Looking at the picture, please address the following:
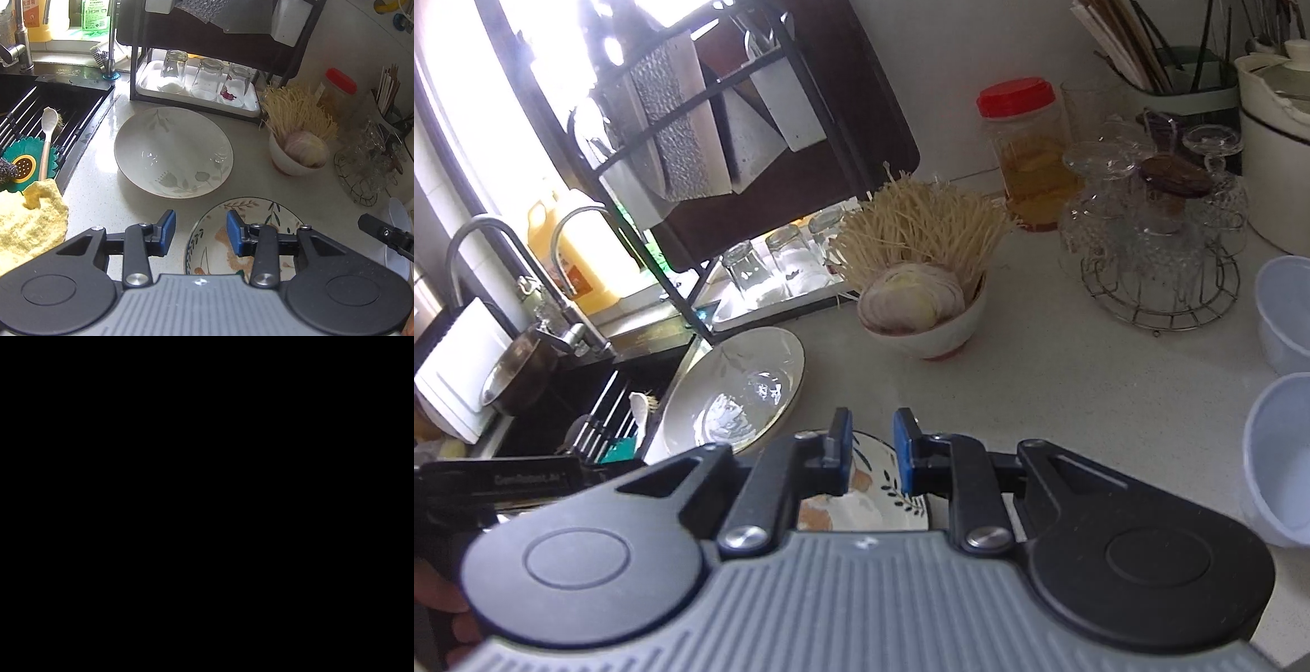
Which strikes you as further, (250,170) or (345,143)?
(345,143)

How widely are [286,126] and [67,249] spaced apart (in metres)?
0.353

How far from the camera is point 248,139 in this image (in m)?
0.433

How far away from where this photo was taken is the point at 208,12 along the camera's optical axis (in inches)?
11.47

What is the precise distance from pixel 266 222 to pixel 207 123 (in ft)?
0.637

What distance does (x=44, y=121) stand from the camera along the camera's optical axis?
15.26 inches

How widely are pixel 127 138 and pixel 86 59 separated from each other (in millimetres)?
372

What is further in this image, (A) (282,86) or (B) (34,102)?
(B) (34,102)

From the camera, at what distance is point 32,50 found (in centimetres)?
45.5

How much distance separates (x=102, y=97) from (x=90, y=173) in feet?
0.699

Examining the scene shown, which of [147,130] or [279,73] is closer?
[147,130]

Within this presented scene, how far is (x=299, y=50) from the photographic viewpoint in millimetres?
324

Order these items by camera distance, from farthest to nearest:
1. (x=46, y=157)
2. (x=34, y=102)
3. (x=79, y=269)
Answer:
(x=34, y=102)
(x=46, y=157)
(x=79, y=269)

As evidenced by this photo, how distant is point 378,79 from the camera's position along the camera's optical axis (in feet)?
1.487

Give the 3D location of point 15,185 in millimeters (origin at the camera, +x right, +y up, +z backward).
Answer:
(-383, -38, -308)

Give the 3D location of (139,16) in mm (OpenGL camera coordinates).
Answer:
(-108, 247, -278)

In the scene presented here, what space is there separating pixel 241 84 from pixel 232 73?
32mm

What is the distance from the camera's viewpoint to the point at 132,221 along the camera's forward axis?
0.897 feet

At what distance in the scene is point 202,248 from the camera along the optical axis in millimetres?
255

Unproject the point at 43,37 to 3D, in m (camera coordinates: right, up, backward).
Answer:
(-0.490, 0.391, -0.419)

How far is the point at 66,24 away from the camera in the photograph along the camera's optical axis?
1.572 feet

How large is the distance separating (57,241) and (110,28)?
420 millimetres

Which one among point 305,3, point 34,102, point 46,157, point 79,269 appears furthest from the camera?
point 34,102
